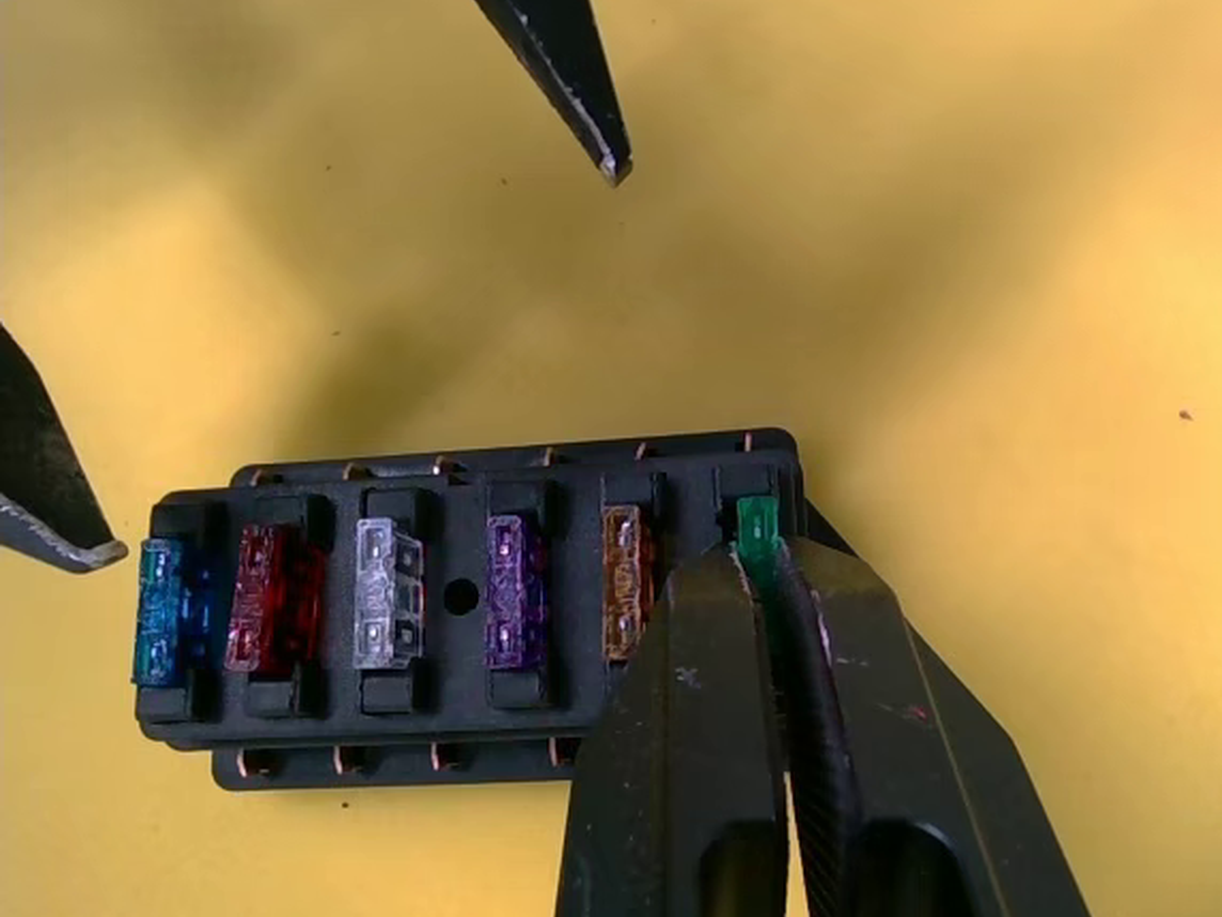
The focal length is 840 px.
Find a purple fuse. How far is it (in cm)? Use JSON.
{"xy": [515, 627], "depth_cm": 11.3}
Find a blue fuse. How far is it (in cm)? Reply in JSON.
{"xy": [159, 571], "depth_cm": 11.5}
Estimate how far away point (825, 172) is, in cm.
15.0
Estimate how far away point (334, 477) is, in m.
0.125
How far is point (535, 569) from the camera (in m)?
0.116
